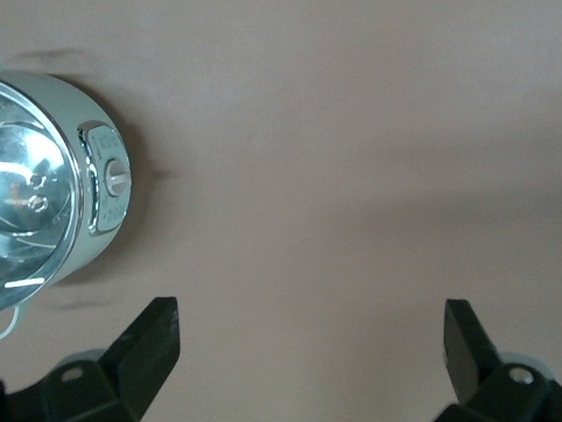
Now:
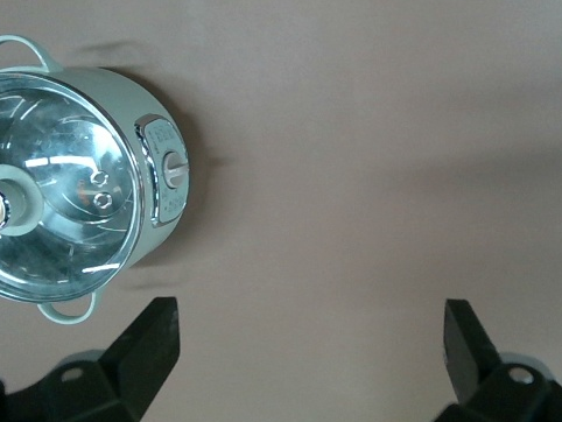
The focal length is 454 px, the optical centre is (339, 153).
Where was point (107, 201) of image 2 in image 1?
[43, 204]
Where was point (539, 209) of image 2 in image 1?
[471, 226]
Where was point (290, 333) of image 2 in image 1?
[229, 354]
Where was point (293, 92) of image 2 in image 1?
[241, 108]
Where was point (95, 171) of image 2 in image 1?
[28, 179]
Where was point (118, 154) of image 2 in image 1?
[56, 161]
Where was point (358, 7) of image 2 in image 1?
[307, 30]
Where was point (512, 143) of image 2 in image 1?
[447, 163]
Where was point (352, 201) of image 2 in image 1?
[296, 216]
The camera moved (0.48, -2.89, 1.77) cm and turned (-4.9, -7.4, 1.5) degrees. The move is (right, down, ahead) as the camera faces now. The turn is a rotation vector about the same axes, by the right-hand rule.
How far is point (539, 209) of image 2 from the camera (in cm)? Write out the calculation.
In image 1: (471, 226)
Lens distortion: small
With the camera's turn undone = (471, 226) rotated by (4.9, 7.4, -1.5) degrees = (537, 185)
Parallax in y = 185 - 209 = -24 px
Pixels from centre = 185 - 153 = 32 px
Depth = (focal length * move down - pixels from centre * move ahead) / parallax = (454 * (-2.89) - 32 * 1.77) / (-24) = (-1312.06 - 56.64) / (-24) = -1368.7 / (-24) = 57.0 cm
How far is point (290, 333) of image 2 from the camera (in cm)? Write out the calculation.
In image 1: (229, 354)
Lens distortion: small
With the camera's turn undone = (229, 354) rotated by (4.9, 7.4, -1.5) degrees = (297, 307)
Parallax in y = 307 - 333 = -26 px
Pixels from centre = 307 - 153 = 154 px
Depth = (focal length * move down - pixels from centre * move ahead) / parallax = (454 * (-2.89) - 154 * 1.77) / (-26) = (-1312.06 - 272.58) / (-26) = -1584.64 / (-26) = 60.9 cm
